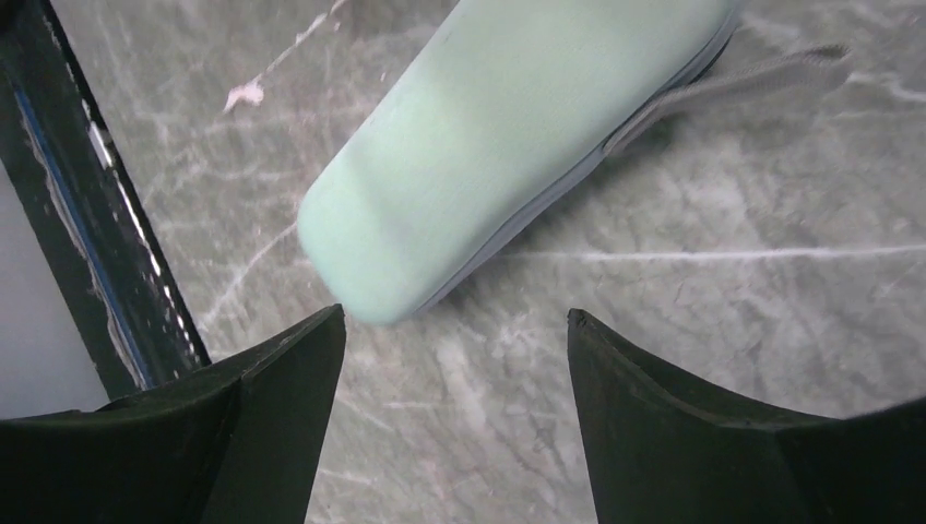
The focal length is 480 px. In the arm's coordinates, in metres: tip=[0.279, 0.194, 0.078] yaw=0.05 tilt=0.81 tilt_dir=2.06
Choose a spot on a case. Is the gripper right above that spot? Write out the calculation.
Case: pixel (491, 142)
Spot straight below the gripper: (524, 278)
Error right in the picture ≈ 0.006 m (as if seen from straight overhead; perspective puts the point's pixel left of the landing spot)
Error up in the picture ≈ 0.056 m
Picture right, in the arm's axes = (cos(yaw), sin(yaw)) = (cos(0.05), sin(0.05)) = (0.999, 0.050)
Picture up, in the arm's axes = (-sin(yaw), cos(yaw)) = (-0.050, 0.999)
Move = error right × picture right + error up × picture up = 0.006 × (0.999, 0.050) + 0.056 × (-0.050, 0.999) = (0.003, 0.056) m
Goal = tip + move = (0.279, 0.194) + (0.003, 0.056) = (0.282, 0.250) m
Distance to move = √(0.003² + 0.056²) = 0.056 m
Lined up (within 0.02 m)? 0.056 ≥ 0.02, so no
